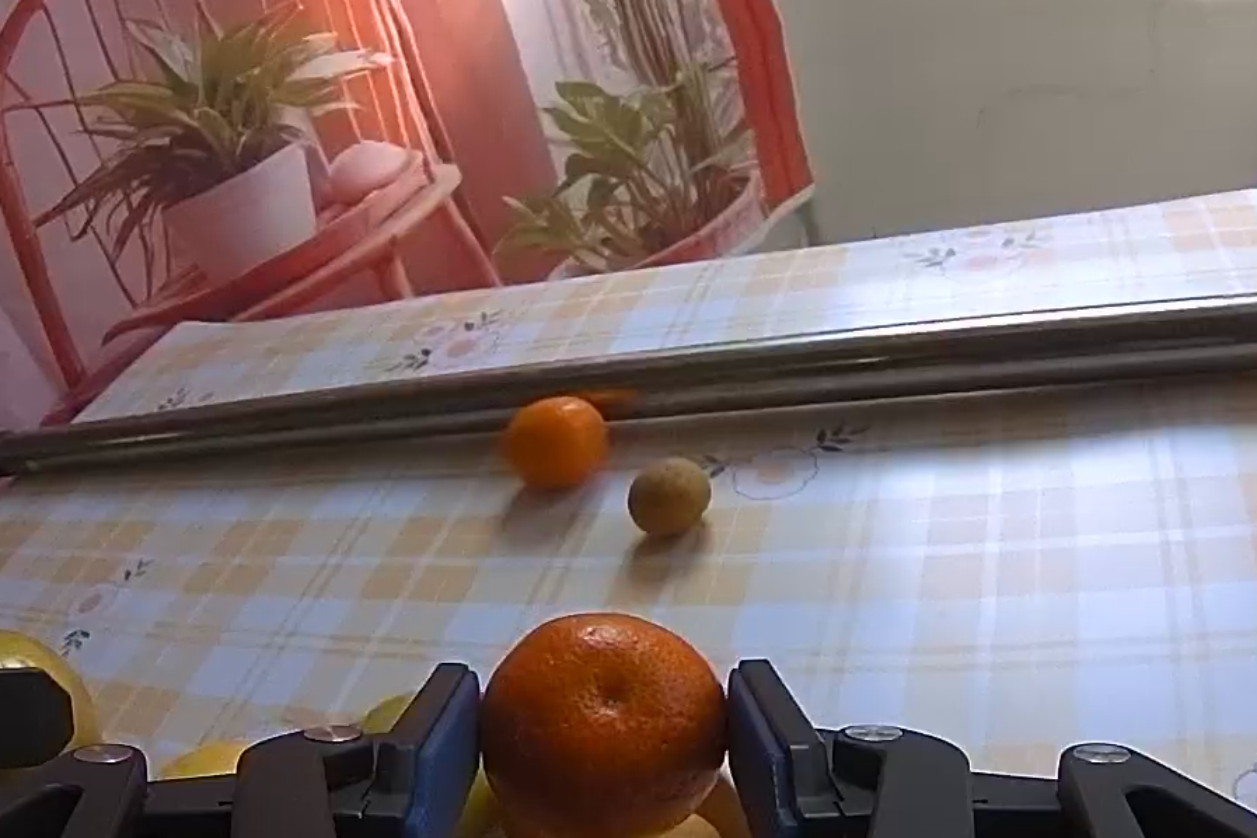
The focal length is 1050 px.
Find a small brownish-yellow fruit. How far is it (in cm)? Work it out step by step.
Position in the image: (670, 496)
Edge pixels: (633, 520), (706, 472)
Size in pixels = √((706 − 633)² + (520 − 472)²) = 87 px
Physical size ≈ 3.0 cm
Depth = focal length × physical size ÷ size in pixels = 1050 × 3.0 ÷ 87 = 36.2 cm
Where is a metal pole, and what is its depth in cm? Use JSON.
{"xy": [904, 369], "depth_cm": 37.4}
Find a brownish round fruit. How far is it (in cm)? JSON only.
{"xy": [600, 718], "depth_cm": 13.5}
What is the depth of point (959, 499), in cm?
33.3
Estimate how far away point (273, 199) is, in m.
0.875
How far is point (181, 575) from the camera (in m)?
0.449
